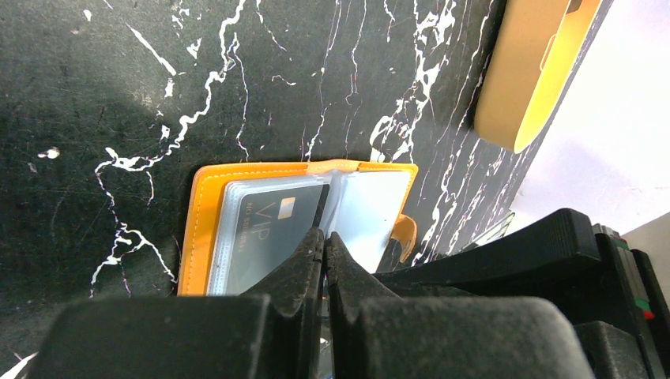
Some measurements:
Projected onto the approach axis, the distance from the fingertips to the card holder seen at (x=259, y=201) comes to 12 mm.
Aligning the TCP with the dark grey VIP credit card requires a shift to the left.
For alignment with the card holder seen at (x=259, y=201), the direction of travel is left.
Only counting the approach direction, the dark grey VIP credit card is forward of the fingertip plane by 15 mm.
